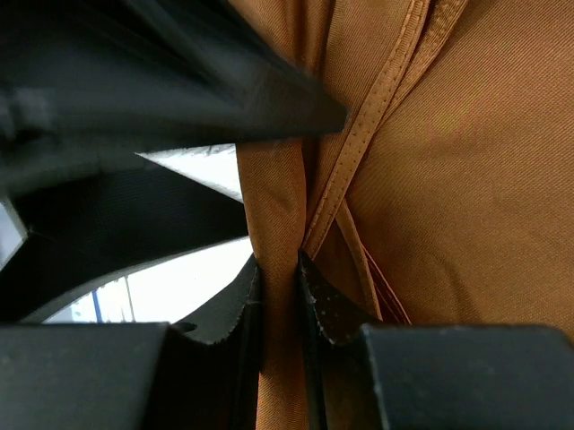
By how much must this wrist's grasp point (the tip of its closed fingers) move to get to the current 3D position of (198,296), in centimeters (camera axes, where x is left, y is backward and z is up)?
(5.0, -5.9, -2.7)

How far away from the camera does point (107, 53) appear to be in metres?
0.076

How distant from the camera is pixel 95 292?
1.020 feet

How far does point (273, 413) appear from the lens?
0.130 meters

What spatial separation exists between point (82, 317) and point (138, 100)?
33.0 cm

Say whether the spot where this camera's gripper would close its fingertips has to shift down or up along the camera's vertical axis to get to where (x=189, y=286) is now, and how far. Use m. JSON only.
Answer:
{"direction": "down", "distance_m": 0.022}

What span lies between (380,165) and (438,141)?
21 mm

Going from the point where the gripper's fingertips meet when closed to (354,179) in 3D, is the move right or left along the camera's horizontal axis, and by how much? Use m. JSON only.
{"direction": "right", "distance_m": 0.028}

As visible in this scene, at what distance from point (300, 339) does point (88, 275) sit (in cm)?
8.1

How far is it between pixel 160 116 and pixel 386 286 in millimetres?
100

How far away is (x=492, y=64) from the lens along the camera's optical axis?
101 mm

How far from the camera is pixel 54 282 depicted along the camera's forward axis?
0.388ft

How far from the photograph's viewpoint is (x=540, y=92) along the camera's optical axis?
95 mm

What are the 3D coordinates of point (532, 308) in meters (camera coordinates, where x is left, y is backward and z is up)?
(-0.074, -0.104, -0.028)

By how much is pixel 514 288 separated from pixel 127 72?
0.400ft

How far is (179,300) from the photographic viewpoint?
0.727 ft

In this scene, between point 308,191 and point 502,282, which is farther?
point 308,191

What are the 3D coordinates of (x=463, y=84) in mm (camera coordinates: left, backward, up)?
(-54, -106, 40)

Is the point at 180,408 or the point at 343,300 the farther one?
the point at 343,300

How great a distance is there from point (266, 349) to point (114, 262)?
0.213 feet

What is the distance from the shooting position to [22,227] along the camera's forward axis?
0.123 meters

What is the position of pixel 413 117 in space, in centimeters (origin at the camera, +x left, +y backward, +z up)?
(-4.2, -11.5, 3.2)

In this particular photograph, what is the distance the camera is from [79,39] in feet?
0.244

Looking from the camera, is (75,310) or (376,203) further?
(75,310)

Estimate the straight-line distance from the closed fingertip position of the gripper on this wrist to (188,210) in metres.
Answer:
0.045

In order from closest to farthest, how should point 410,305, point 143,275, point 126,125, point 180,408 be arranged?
point 180,408 < point 126,125 < point 410,305 < point 143,275

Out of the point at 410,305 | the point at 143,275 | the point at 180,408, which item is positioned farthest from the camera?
the point at 143,275
